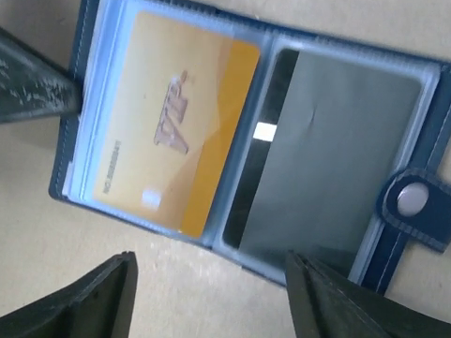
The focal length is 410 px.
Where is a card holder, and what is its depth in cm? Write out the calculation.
Position in the image: (247, 132)
Opposite edges: (238, 263), (295, 29)
Size in the image = √((295 - 238)² + (263 - 29)²) = 241 px
Physical size ≈ 10.0 cm
Distance = focal length × physical size / size in the image = 410 × 10.0 / 241 = 17.0 cm
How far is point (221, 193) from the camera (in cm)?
17.6
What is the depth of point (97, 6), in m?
0.171
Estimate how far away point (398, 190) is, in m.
0.142
